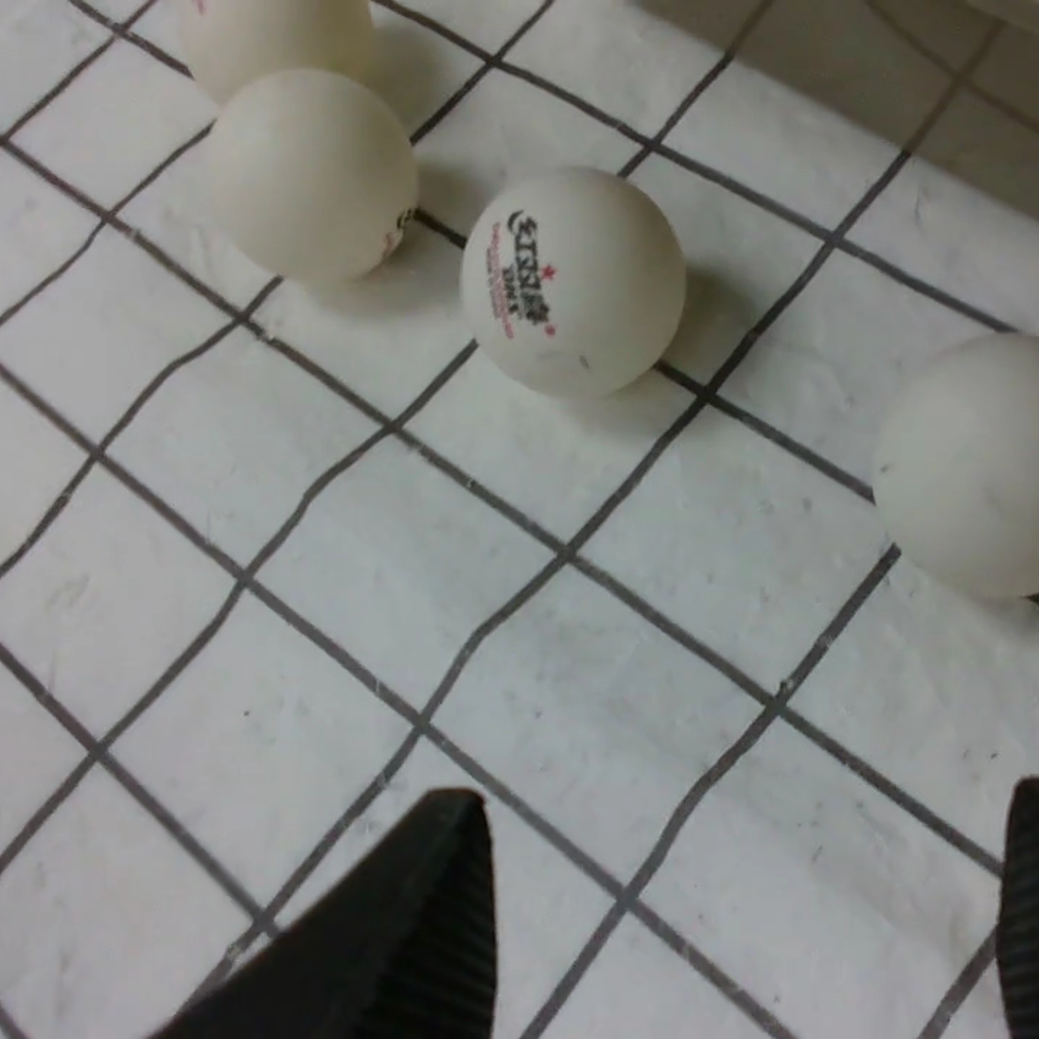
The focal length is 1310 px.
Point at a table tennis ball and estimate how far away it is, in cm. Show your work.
Location: (1007, 445)
Opposite edges: (1006, 335), (1006, 596)
Size in the image = 596 - 335 = 261 px
True size ~ 3.9 cm
Depth = focal length * true size / size in the image = 1310 * 3.9 / 261 = 19.6 cm
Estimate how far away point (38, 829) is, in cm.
23.1
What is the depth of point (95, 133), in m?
0.309
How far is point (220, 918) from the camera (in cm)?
21.6
